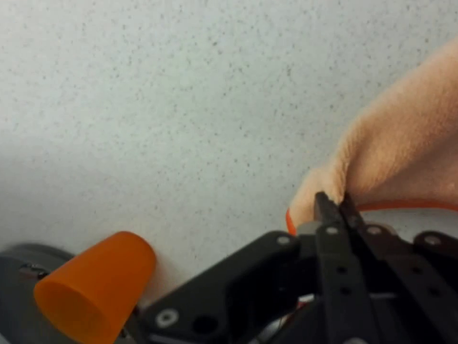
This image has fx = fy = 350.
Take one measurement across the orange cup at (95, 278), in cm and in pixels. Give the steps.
Physical size: about 7.0 cm
Edge pixels: (79, 254), (124, 323)
Size in pixels = sqrt((124 - 79)^2 + (323 - 254)^2) = 82 px
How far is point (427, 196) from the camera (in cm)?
21.0
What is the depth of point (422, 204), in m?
0.215
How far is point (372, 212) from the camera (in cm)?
23.9
